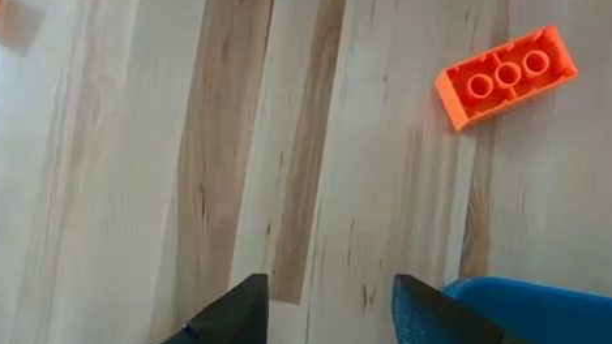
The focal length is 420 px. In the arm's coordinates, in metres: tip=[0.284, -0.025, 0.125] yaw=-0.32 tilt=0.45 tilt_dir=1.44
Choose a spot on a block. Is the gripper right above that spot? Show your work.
Block: pixel (526, 67)
Going straight down, the gripper lands at: (339, 278)
Gap right in the image ≈ 0.101 m
Gap up in the image ≈ 0.114 m
Image right, in the arm's axes = (cos(yaw), sin(yaw)) = (cos(-0.32), sin(-0.32)) = (0.949, -0.315)
Image up, in the arm's axes = (-sin(yaw), cos(yaw)) = (0.315, 0.949)
Move = gap right × image right + gap up × image up = 0.101 × (0.949, -0.315) + 0.114 × (0.315, 0.949) = (0.132, 0.076) m
Goal = tip + move = (0.284, -0.025) + (0.132, 0.076) = (0.416, 0.051) m
Distance to move = √(0.132² + 0.076²) = 0.152 m
Lined up (within 0.02 m)? 0.152 ≥ 0.02, so no
